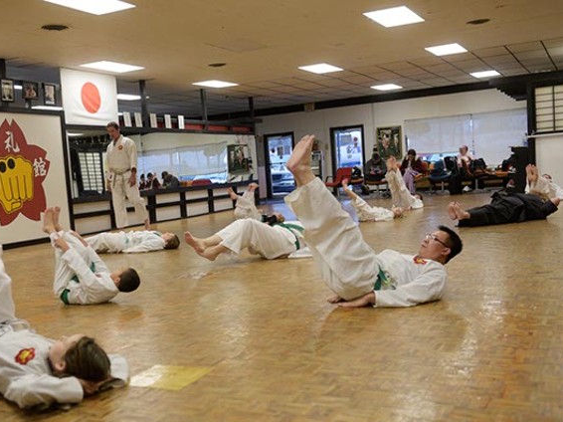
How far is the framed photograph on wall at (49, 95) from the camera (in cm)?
1058.6
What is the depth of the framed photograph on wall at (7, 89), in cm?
973.4
